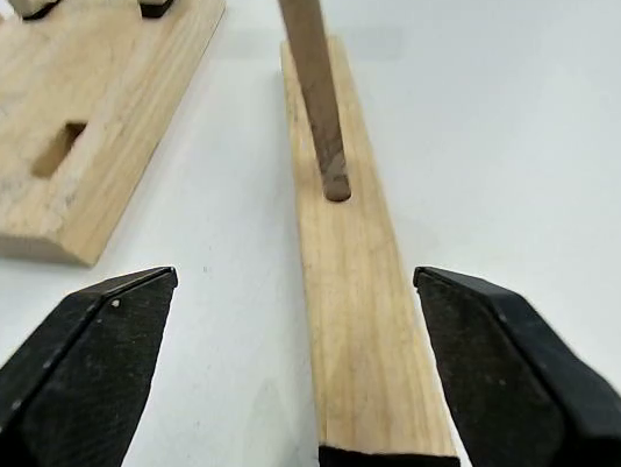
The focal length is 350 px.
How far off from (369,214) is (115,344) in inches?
3.93

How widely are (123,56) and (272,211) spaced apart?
0.442ft

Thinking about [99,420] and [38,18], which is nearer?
[99,420]

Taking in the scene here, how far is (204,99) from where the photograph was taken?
22.4 centimetres

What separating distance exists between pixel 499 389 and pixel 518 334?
0.41 inches

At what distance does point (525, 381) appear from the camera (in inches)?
2.21

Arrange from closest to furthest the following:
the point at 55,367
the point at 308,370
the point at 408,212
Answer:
1. the point at 55,367
2. the point at 308,370
3. the point at 408,212

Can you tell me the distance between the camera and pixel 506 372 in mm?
60

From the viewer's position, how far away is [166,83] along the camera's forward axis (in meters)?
0.207

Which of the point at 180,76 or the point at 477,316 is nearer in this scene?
the point at 477,316

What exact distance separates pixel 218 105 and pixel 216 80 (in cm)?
2.6

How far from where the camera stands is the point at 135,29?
0.226 meters

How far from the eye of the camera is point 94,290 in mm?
71

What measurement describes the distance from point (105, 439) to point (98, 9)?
285 mm

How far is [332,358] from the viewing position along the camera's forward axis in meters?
0.109

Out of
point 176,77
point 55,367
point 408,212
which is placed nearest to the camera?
point 55,367

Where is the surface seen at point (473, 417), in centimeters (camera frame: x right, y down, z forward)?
(3.2, 3.6, 6.9)

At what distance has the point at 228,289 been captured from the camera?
14.7 cm

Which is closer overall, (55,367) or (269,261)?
(55,367)

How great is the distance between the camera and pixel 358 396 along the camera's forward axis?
0.335 ft

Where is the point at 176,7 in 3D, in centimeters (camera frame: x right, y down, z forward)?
(-8.7, -14.6, 23.7)

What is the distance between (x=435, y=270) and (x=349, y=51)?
0.196 meters

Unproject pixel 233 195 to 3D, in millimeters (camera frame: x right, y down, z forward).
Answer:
(-39, -19, 177)
